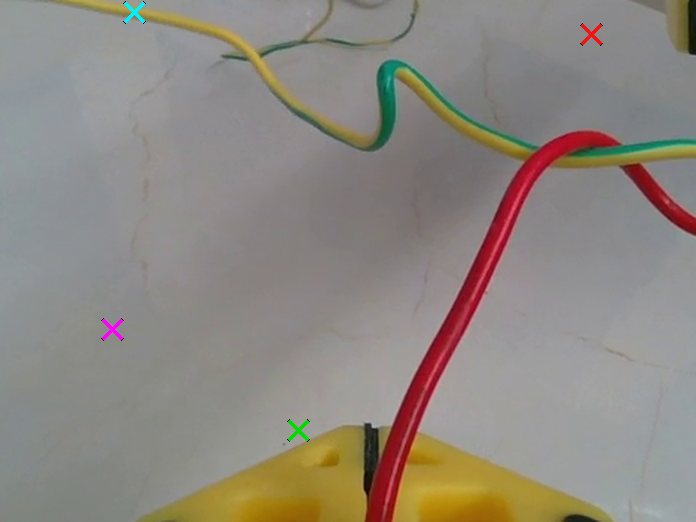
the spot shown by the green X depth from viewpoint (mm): 268
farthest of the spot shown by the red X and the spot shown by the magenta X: spot shown by the red X
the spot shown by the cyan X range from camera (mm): 470
